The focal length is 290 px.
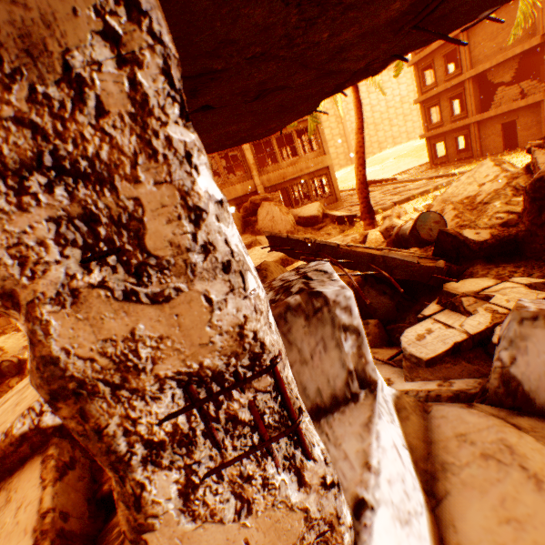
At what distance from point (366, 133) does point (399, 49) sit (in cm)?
7269

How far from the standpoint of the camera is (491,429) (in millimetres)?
1517

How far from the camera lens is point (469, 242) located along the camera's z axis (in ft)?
13.9

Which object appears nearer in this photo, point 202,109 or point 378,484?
point 378,484

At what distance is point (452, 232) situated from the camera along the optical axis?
4.45 m

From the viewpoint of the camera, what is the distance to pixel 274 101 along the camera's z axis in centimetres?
320

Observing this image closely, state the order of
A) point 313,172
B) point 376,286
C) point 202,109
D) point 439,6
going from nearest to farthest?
point 439,6
point 202,109
point 376,286
point 313,172

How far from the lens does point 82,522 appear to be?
7.54 ft

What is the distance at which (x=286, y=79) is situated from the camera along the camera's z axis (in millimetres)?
2547

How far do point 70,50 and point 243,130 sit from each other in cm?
387

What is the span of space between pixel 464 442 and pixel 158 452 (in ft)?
5.23

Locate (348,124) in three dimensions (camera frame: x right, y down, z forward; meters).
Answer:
(16.89, -32.99, 64.53)

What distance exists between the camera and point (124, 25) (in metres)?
0.56

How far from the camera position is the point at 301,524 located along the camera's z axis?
2.99 feet

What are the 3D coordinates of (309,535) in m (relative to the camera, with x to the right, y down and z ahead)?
(0.13, 0.87, 0.96)

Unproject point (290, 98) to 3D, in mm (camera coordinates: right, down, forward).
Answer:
(223, -2082, 3496)

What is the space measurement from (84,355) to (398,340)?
3.95 meters

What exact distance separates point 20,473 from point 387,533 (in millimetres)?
3123

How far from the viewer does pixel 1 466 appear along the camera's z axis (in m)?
2.63

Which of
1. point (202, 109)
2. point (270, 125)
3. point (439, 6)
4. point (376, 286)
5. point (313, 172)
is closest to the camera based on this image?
point (439, 6)

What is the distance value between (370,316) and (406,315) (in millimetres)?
688

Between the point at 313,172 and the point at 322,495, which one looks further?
the point at 313,172

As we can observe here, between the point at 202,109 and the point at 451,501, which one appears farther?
the point at 202,109
